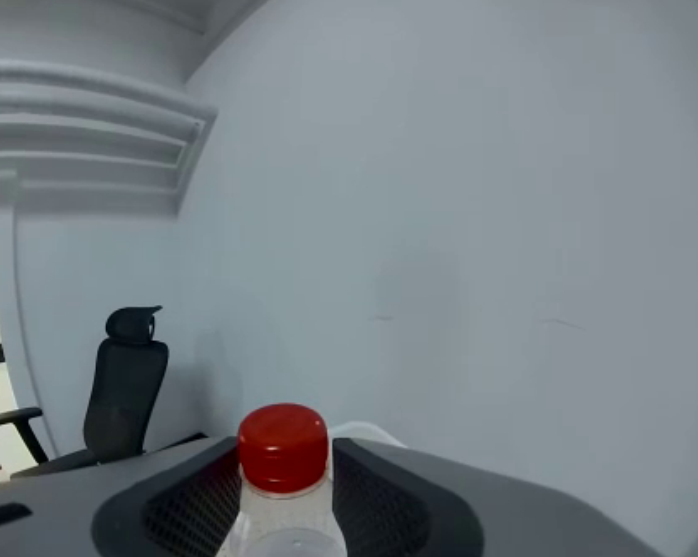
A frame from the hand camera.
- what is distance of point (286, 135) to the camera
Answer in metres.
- around 0.890 metres
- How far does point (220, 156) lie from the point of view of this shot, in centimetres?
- around 109.4 centimetres
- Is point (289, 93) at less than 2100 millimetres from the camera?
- yep
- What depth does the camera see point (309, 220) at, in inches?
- around 33.8 inches
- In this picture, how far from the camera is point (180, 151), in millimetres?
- around 1313 millimetres
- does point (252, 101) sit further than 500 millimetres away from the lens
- yep
